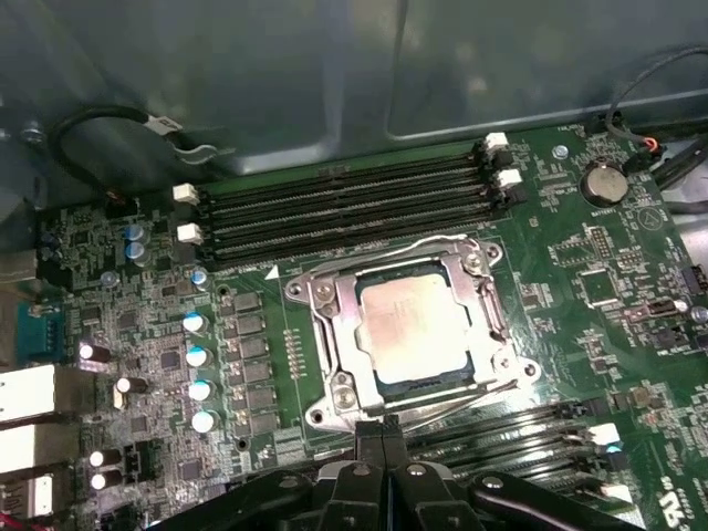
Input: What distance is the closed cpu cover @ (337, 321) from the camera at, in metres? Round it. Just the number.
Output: 0.19
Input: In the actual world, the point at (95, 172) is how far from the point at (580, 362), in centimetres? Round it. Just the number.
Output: 23
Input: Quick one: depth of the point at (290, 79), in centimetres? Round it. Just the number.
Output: 17
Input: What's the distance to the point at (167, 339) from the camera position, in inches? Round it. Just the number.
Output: 8
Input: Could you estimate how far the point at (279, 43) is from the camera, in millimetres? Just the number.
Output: 152
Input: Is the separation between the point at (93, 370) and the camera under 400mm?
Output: Yes
